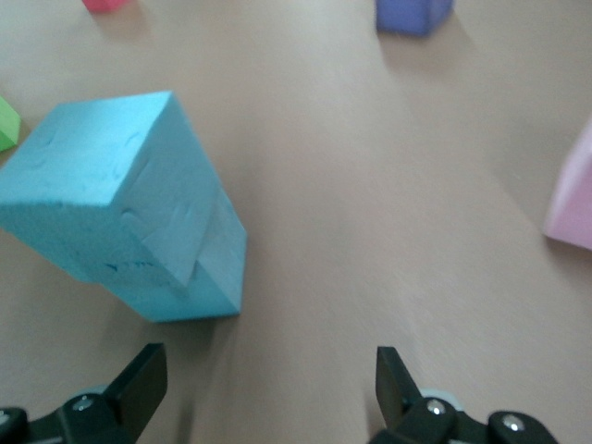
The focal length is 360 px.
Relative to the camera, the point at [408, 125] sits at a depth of 11.3 inches.
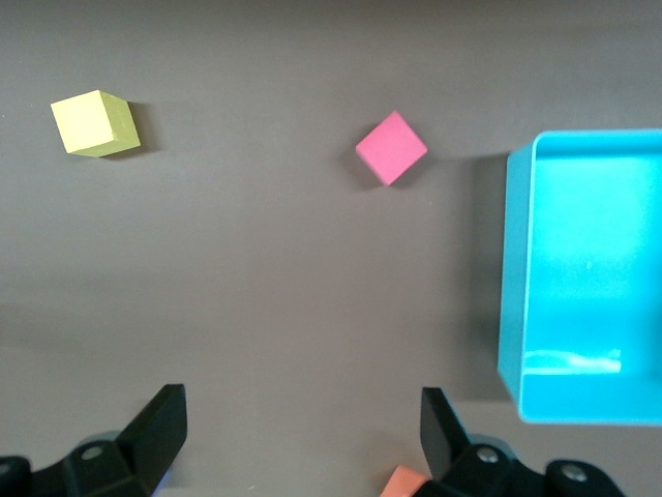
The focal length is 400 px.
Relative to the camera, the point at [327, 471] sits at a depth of 23.3 inches.
